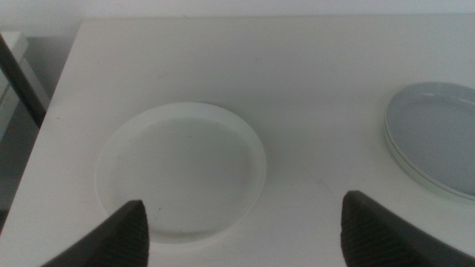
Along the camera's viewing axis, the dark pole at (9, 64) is 0.369 m out.
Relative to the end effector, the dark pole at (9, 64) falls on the left.
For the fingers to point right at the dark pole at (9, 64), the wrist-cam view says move up.
